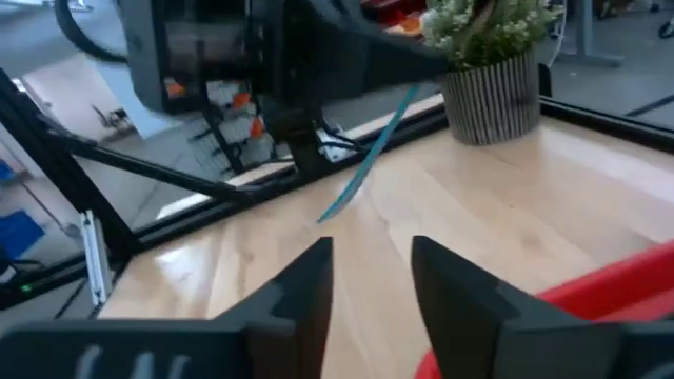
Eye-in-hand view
**How much more depth does the spot at (149, 188) have than the spot at (314, 188) (cm)?**
245

**Can you tell how far the spot at (20, 55) is from the camera (cm)?**
383

**i need the depth for the spot at (531, 307)
(Unit: cm)**
6

**Next: depth of the spot at (215, 168) minus depth of the spot at (342, 63). (Unit: cm)**
267

**Quick one: depth of the spot at (524, 80) (cm)?**
45

**In three-dimensional space, how far apart are the spot at (149, 188) and the spot at (342, 63) (cm)?**
334

